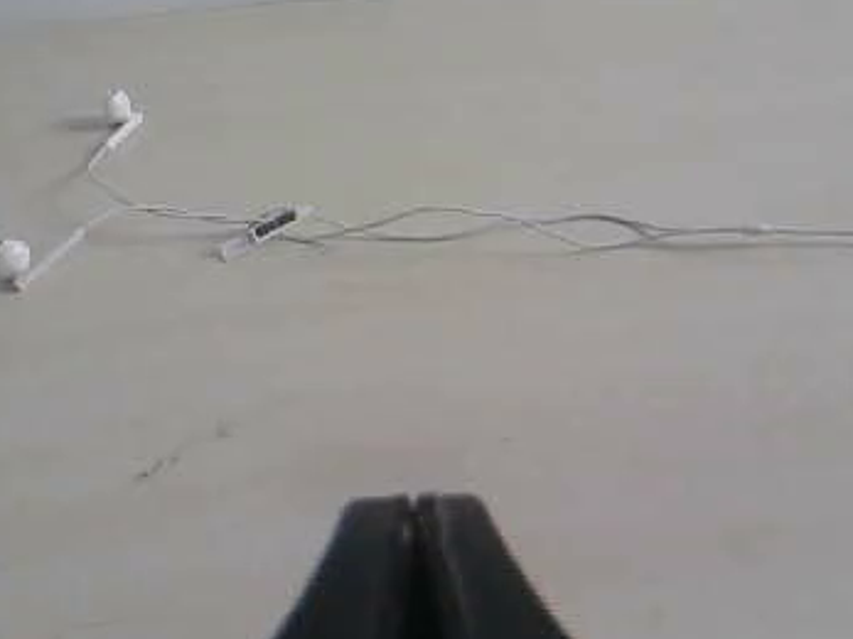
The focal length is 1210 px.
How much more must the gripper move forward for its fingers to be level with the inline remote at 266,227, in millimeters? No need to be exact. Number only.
359
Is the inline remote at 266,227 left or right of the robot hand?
left
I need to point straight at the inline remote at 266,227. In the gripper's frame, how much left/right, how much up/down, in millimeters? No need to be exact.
55 left, 84 down
